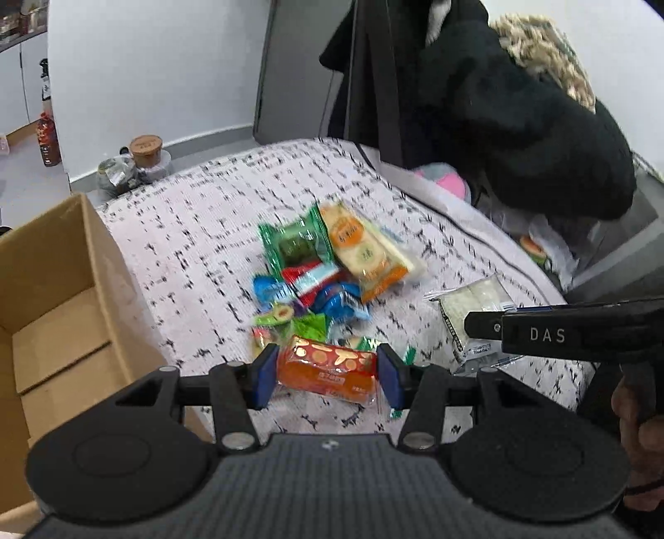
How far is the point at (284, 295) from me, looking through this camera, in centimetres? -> That's 24.3 centimetres.
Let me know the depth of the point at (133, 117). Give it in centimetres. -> 93.8 centimetres, roughly.
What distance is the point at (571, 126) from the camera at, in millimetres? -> Roughly 295 millimetres from the viewpoint.
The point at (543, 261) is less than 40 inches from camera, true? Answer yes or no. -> yes
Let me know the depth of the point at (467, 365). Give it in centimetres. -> Maybe 20.3 centimetres.
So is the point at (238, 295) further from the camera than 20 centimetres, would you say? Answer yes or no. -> yes
